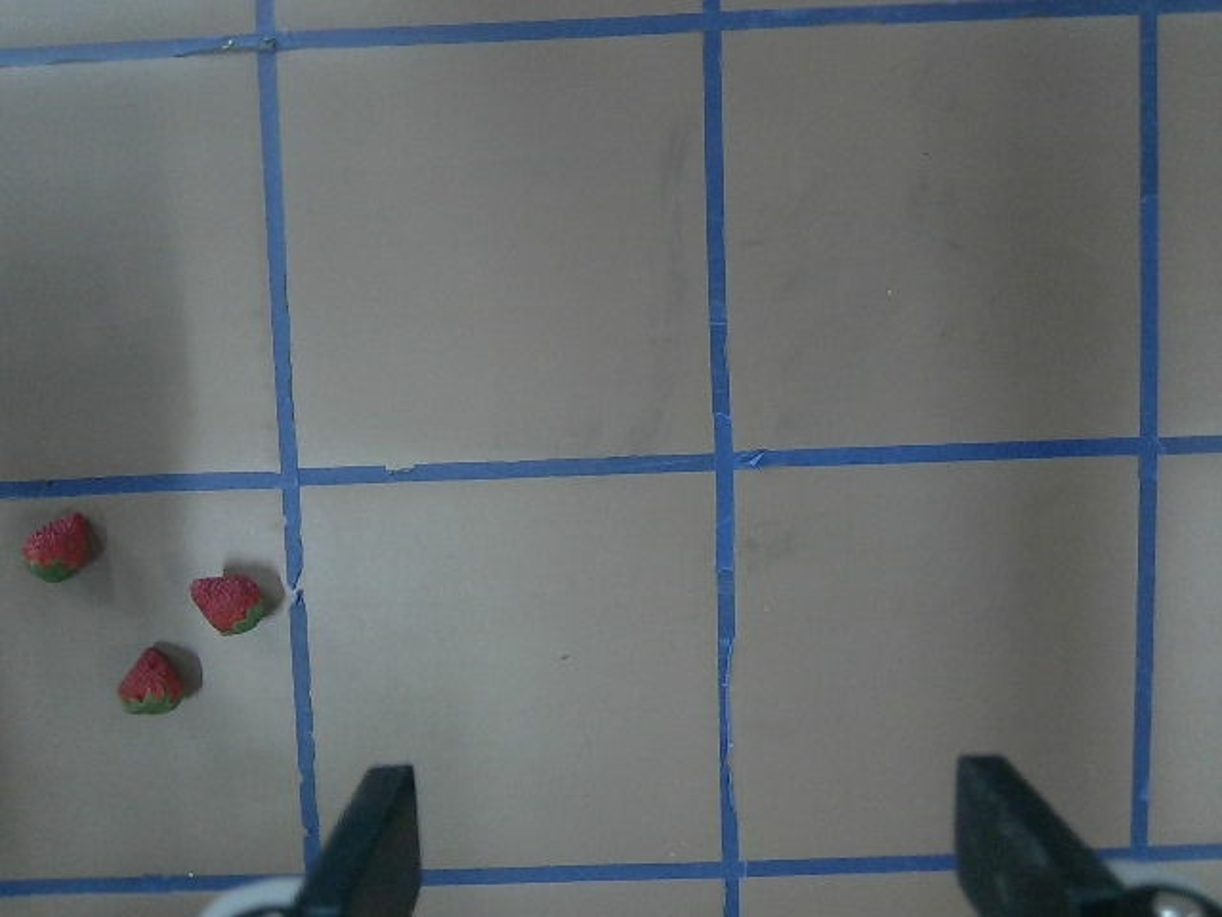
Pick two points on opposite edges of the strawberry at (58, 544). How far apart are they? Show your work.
True size ≈ 3.0 cm
Edges: (48, 524), (73, 574)
Size in pixels = √((73 − 48)² + (574 − 524)²) = 56 px
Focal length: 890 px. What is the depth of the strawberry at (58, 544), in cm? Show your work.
Depth = focal length × true size ÷ size in pixels = 890 × 3.0 ÷ 56 = 47.7 cm
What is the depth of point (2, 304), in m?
0.491
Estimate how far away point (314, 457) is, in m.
0.497
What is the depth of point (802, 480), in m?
0.495
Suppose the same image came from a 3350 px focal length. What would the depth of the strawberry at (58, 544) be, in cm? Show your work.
Depth = focal length × true size ÷ size in pixels = 3350 × 3.0 ÷ 56 = 179.5 cm
